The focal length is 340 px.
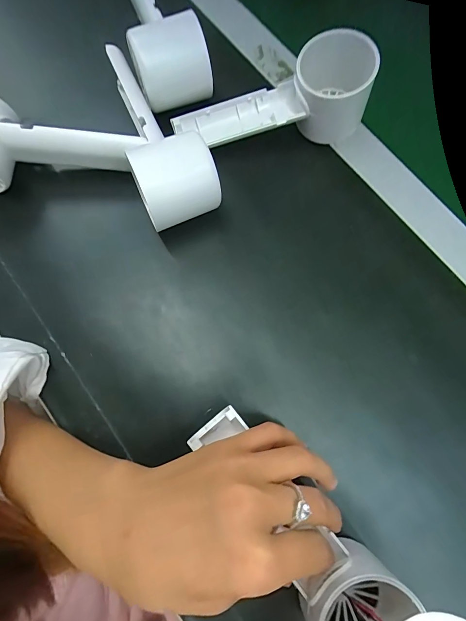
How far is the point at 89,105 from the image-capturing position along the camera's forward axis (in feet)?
1.316

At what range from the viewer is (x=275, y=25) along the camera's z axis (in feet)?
1.691

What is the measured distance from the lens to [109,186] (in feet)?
0.903

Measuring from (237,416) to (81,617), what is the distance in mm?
245

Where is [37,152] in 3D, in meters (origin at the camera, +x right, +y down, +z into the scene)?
(-0.140, -0.113, 0.243)

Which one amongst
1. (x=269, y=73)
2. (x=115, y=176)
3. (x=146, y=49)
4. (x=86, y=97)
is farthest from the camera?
(x=86, y=97)

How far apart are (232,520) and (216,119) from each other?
27.8 cm

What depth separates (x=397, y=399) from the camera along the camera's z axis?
9.57 inches

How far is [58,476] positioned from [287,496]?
12.3 centimetres

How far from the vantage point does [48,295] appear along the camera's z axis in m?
0.292

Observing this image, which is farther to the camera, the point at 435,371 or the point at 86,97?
the point at 86,97

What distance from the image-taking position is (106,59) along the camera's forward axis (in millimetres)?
276

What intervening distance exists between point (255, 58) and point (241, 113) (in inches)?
2.74

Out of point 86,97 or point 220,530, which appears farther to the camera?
point 86,97

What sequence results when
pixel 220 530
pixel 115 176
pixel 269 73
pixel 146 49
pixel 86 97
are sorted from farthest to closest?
pixel 86 97 > pixel 269 73 > pixel 115 176 > pixel 146 49 > pixel 220 530

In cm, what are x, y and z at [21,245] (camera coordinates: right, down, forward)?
(-17.2, -5.3, 27.5)

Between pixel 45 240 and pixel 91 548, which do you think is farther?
pixel 45 240

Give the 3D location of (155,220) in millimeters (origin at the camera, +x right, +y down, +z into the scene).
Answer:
(-60, -69, 262)

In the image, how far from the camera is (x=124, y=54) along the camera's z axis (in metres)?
0.280

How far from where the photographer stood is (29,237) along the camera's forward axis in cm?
27.6

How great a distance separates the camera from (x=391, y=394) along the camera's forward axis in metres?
0.245

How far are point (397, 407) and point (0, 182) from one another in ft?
1.087

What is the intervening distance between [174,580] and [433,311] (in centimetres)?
23.8
